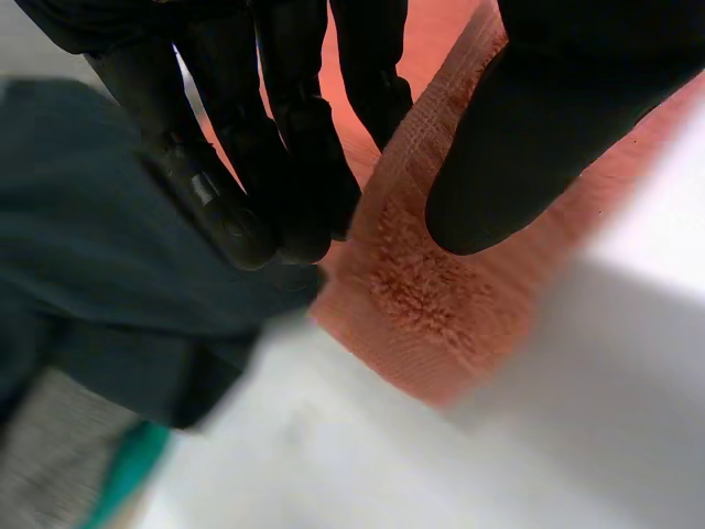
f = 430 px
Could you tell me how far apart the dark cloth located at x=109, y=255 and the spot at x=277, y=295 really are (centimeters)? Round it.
approx 10cm
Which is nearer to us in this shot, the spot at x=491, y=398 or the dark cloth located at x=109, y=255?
The spot at x=491, y=398, by the look of it.
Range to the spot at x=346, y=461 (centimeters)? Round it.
That's 21cm.
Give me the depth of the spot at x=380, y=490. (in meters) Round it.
Close to 0.20m.
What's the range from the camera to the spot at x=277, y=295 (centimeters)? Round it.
That's 26cm.
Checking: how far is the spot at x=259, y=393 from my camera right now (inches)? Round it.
It's 10in away.
